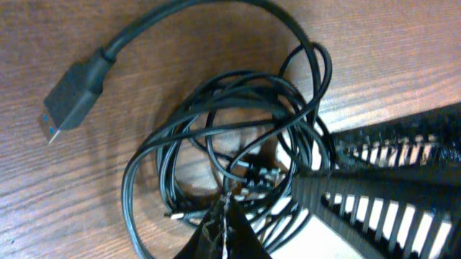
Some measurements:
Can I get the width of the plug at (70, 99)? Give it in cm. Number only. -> 1.8
